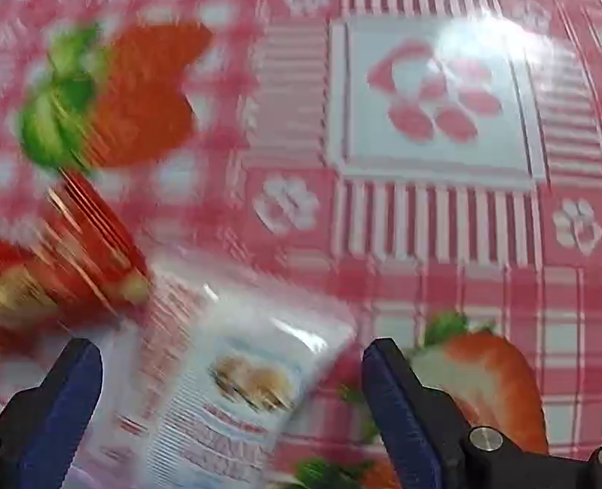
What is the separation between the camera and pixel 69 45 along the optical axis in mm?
176

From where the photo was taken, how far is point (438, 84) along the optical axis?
151 millimetres

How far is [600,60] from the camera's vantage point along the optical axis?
150 millimetres

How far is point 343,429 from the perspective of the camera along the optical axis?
0.121 m

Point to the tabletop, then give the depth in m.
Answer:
(438,191), 0.139 m

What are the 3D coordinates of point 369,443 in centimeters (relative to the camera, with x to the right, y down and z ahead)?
(2.0, 5.4, 11.9)

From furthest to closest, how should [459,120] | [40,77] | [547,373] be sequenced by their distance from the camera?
[40,77] → [459,120] → [547,373]

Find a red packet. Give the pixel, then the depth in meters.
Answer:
[60,271], 0.116 meters

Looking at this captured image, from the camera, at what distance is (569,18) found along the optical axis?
0.519 feet

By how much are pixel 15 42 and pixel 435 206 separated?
20.6 cm

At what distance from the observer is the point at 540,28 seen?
15.7 centimetres

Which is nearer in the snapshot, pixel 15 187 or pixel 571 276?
pixel 571 276

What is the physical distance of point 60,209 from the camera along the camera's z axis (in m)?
0.124

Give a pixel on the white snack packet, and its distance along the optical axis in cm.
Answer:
(226, 410), 11.2 cm

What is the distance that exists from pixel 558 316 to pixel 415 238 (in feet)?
0.170

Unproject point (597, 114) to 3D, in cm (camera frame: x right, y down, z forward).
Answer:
(11.2, -4.6, 14.3)

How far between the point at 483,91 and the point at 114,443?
16.7cm

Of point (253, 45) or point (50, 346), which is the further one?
point (253, 45)

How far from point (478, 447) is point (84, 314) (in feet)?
0.361

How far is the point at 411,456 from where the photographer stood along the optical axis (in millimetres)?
82
